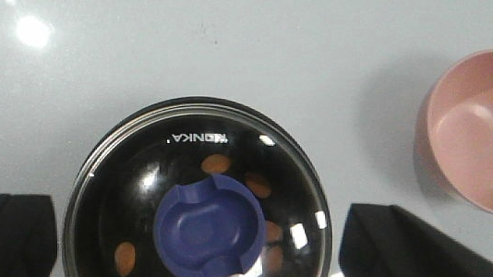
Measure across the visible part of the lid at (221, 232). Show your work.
Real size ≈ 16.9 cm
Endpoints: (63, 234), (329, 231)
Size in the image = sqrt((329 - 63)^2 + (234 - 231)^2) = 266 px
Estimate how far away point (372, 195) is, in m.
0.397
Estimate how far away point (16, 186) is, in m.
0.374
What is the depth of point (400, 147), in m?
0.411
